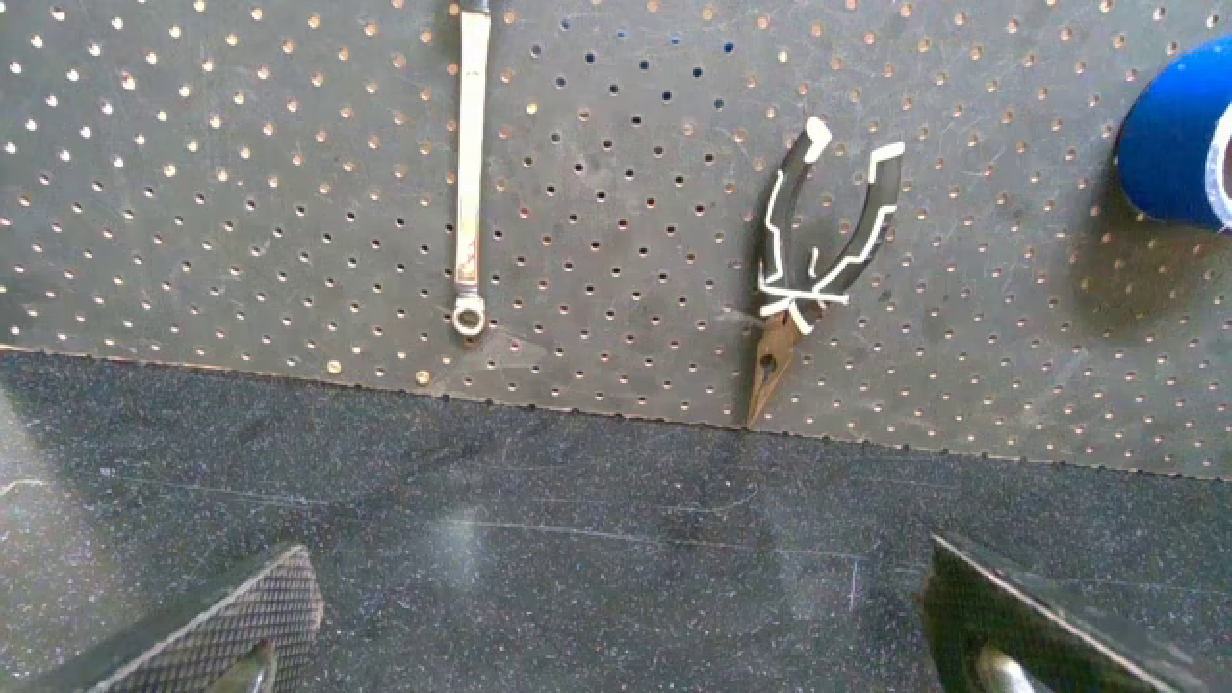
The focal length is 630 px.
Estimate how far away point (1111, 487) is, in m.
0.382
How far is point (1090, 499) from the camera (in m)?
0.370
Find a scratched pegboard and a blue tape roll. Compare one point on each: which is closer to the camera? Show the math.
Scratched pegboard: at (228, 135), depth ≈ 31.5 cm
Blue tape roll: at (1175, 156), depth ≈ 28.3 cm
Depths: 28.3 < 31.5
Closer to the camera: blue tape roll
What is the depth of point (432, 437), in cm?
34.6
